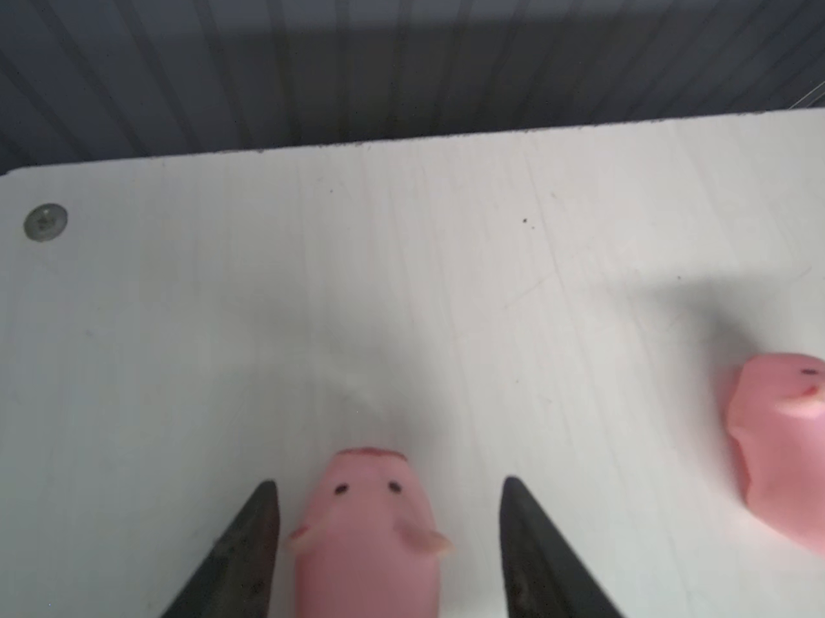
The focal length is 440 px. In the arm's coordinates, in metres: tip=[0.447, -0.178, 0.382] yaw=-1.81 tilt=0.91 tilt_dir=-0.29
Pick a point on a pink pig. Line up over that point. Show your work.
Pink pig: at (816, 431)
Where the gripper would land: (385, 507)
Offset right in the picture ≈ 0.104 m
Offset up in the picture ≈ 0.014 m
Picture right, in the arm's axes = (cos(yaw), sin(yaw)) = (cos(-1.81), sin(-1.81)) = (-0.237, -0.972)
Picture up, in the arm's axes = (-sin(yaw), cos(yaw)) = (0.972, -0.237)
Move = offset right × picture right + offset up × picture up = 0.104 × (-0.237, -0.972) + 0.014 × (0.972, -0.237) = (-0.011, -0.104) m
New position = tip + move = (0.447, -0.178) + (-0.011, -0.104) = (0.436, -0.282) m
Distance to move = √((-0.011)² + (-0.104)²) = 0.105 m
Lined up to begin with (within 0.02 m)? 0.105 ≥ 0.02, so no
